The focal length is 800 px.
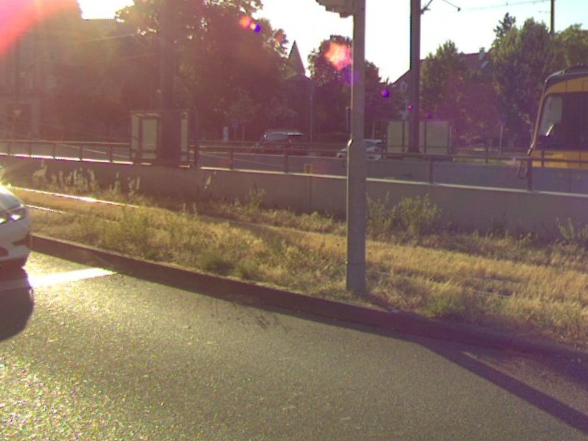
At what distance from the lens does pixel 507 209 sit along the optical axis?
10929 millimetres

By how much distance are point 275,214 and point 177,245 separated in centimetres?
425

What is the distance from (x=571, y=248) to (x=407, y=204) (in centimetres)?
370

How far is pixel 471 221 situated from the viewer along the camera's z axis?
11.4 metres

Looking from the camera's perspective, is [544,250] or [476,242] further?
[476,242]

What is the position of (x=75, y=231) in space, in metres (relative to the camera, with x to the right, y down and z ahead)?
(-2.90, 0.11, 12.02)

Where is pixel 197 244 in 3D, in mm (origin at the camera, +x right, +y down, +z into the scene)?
(-1080, 262, 10026)

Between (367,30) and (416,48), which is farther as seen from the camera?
(416,48)

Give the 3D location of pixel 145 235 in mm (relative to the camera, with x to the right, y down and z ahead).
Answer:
(-1738, 161, 10477)

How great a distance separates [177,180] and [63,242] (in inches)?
311

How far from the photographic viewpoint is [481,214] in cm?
1129

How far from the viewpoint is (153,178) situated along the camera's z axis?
19.7m

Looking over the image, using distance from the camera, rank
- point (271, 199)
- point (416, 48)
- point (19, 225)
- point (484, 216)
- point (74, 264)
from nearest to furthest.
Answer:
1. point (19, 225)
2. point (74, 264)
3. point (484, 216)
4. point (271, 199)
5. point (416, 48)

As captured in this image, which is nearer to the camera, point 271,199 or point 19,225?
point 19,225

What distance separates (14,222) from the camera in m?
9.30

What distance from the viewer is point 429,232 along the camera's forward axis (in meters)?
11.4

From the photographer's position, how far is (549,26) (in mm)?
45981

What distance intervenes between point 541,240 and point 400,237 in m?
2.07

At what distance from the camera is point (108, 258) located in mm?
9547

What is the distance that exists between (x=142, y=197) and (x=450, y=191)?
970 centimetres

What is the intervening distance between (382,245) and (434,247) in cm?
69

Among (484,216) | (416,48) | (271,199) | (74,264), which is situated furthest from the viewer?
(416,48)

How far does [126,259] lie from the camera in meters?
9.30
